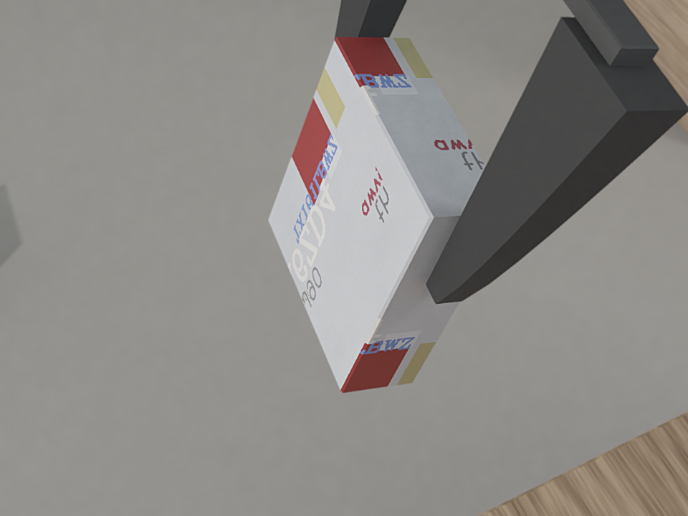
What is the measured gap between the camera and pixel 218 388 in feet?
4.446

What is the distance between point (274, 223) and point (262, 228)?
3.621 ft

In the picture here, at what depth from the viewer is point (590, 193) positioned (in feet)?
0.903

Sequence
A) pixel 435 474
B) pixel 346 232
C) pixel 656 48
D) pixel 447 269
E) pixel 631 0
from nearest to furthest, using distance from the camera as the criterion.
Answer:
pixel 656 48
pixel 447 269
pixel 346 232
pixel 435 474
pixel 631 0

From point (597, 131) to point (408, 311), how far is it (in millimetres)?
107

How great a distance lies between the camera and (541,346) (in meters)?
1.294

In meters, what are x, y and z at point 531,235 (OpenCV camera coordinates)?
(0.048, -0.006, 0.289)

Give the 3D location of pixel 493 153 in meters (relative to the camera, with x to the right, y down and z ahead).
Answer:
(0.039, -0.027, 0.290)

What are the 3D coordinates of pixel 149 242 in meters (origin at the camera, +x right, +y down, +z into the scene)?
(-0.266, -0.021, 1.531)

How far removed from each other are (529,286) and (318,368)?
0.894 feet

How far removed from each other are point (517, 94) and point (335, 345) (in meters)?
1.242

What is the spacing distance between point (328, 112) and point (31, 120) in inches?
58.40

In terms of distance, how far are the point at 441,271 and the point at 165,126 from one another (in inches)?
55.03

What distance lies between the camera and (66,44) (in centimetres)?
185.1

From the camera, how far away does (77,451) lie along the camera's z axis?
134.3cm

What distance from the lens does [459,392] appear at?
1.280 meters

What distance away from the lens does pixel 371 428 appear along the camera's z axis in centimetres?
127.5

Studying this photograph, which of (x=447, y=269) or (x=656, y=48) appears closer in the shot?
(x=656, y=48)

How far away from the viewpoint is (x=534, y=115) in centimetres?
27.1

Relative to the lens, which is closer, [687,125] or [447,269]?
[447,269]

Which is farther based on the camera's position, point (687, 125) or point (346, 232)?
point (687, 125)

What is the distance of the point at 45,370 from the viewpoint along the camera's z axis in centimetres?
143.1

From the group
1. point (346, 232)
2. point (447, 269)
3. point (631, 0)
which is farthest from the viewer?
point (631, 0)
